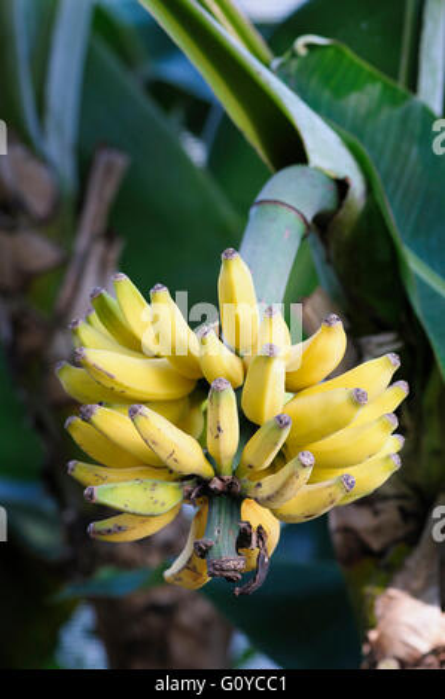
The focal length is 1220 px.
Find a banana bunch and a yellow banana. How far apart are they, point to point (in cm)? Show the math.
Banana bunch: pixel (209, 430), depth ≈ 117.2 cm
Yellow banana: pixel (134, 375), depth ≈ 124.0 cm
Difference across the image ≈ 9.2 cm
Depth difference = 124.0 − 117.2 = 6.8 cm
Total distance = √(difference across the image² + depth difference²) = √(9.2² + 6.8²) = 11.4 cm
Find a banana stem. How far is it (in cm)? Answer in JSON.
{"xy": [285, 225], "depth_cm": 129.7}
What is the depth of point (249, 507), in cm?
121.7
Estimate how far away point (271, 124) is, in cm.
145.8
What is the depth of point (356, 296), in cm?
162.3
